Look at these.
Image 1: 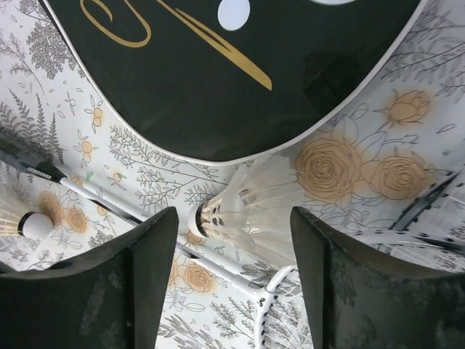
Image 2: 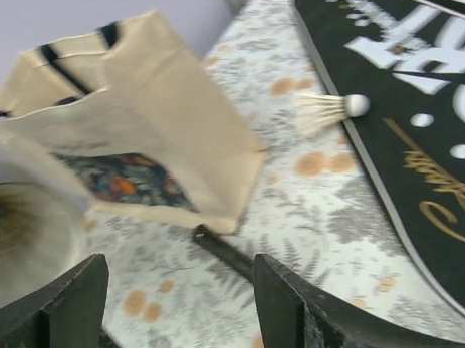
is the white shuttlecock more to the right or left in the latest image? right
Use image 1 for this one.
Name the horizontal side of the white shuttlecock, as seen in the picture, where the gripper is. right
